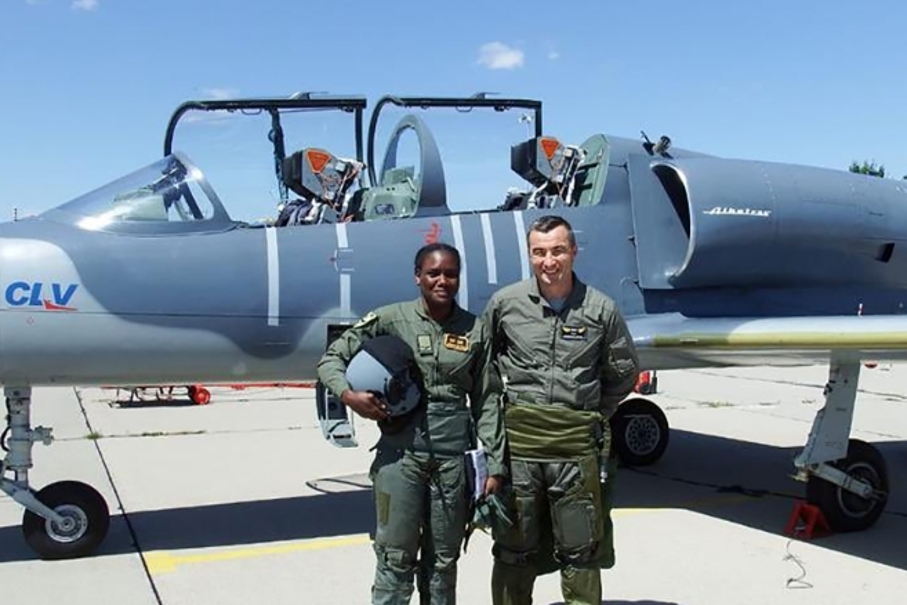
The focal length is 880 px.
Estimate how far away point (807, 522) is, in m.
5.887
